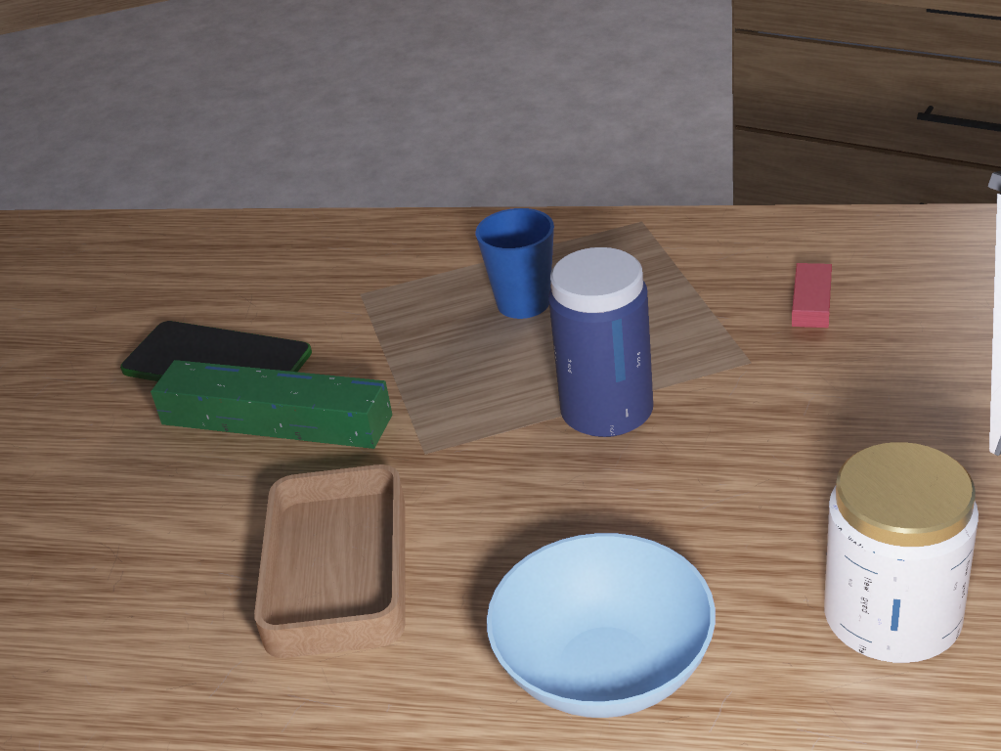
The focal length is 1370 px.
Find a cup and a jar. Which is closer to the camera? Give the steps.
Cup: at (520, 266), depth ≈ 115.8 cm
Jar: at (899, 552), depth ≈ 80.2 cm
Depths: 80.2 < 115.8
Closer to the camera: jar
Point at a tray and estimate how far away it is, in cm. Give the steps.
Pixel: (332, 562)
Edge pixels: (261, 561), (405, 561)
Size in the image = 405 − 261 = 144 px
Real size ≈ 10.2 cm
Distance from the camera = focal length × real size / size in the image = 1370 × 10.2 / 144 = 97.0 cm
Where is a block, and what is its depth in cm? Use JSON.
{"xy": [811, 295], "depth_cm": 115.2}
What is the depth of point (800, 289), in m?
1.16
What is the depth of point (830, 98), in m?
2.13
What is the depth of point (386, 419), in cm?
110.1
